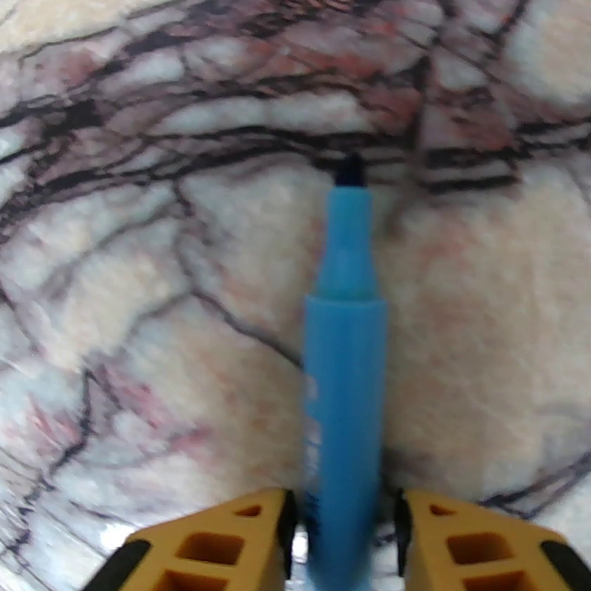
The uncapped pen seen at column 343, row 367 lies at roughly 80mm from the camera.
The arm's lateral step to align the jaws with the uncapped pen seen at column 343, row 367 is 3mm left.
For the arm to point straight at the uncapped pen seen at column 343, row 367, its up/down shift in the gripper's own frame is 28mm up.
